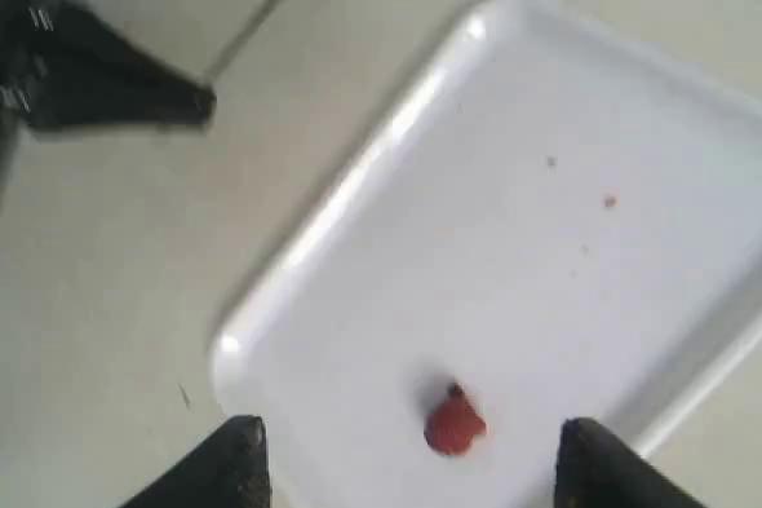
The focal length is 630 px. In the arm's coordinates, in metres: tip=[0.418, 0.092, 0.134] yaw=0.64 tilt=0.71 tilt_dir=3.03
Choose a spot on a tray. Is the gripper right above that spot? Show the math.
Tray: pixel (572, 226)
Where the gripper would land: (610, 405)
Gap right in the picture ≈ -0.016 m
Gap up in the picture ≈ 0.073 m
Picture right, in the arm's axes = (cos(yaw), sin(yaw)) = (cos(0.64), sin(0.64)) = (0.802, 0.597)
Picture up, in the arm's axes = (-sin(yaw), cos(yaw)) = (-0.597, 0.802)
Move = gap right × picture right + gap up × picture up = -0.016 × (0.802, 0.597) + 0.073 × (-0.597, 0.802) = (-0.056, 0.049) m
Goal = tip + move = (0.418, 0.092) + (-0.056, 0.049) = (0.362, 0.141) m
Length of the move = √((-0.056)² + 0.049²) = 0.074 m
Lined up (within 0.02 m)? 0.074 ≥ 0.02, so no
